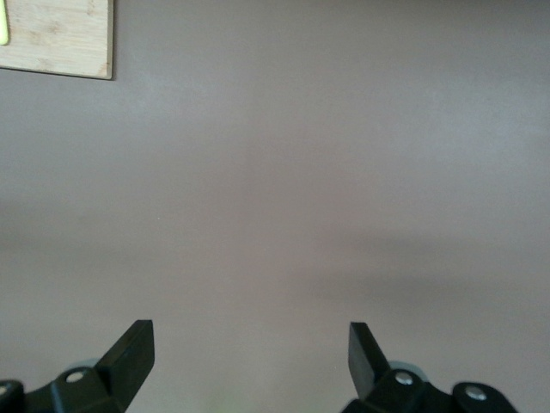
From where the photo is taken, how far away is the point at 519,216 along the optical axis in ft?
1.89

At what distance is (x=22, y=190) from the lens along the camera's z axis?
1.862 feet

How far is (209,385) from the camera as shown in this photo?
635 millimetres

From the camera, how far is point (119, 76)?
0.54 m

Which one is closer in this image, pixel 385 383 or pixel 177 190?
pixel 385 383

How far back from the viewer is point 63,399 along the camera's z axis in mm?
96

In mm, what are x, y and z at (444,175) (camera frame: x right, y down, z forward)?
(285, -56, 564)

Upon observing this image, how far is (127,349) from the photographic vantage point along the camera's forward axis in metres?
0.12

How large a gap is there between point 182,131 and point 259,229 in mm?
209

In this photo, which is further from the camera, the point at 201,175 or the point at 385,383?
the point at 201,175

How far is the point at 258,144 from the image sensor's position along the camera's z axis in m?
0.56

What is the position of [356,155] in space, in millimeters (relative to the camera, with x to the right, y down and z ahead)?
(133, -88, 558)

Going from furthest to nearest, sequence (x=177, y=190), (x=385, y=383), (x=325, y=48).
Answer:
1. (x=177, y=190)
2. (x=325, y=48)
3. (x=385, y=383)

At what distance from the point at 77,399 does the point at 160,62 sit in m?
0.54

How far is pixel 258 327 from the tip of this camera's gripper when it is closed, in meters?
0.48

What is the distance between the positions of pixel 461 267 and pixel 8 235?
808mm

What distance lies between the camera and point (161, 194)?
1.870 ft

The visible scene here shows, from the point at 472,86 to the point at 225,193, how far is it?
0.44 meters

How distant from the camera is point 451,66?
0.53 m

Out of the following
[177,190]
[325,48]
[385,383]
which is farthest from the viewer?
[177,190]

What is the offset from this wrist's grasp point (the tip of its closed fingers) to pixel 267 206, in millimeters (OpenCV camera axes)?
(-6, -63, 410)

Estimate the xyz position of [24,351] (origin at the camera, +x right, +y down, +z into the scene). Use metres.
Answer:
(-0.476, 0.270, 0.621)

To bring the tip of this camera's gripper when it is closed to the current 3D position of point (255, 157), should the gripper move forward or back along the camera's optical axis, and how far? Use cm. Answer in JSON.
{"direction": "forward", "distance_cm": 39.5}

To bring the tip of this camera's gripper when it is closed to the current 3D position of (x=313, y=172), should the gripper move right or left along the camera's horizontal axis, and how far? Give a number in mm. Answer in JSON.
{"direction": "right", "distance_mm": 72}

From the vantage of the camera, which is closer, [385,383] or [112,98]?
[385,383]

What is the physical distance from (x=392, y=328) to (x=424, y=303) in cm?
7.5

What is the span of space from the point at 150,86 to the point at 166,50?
0.06 meters
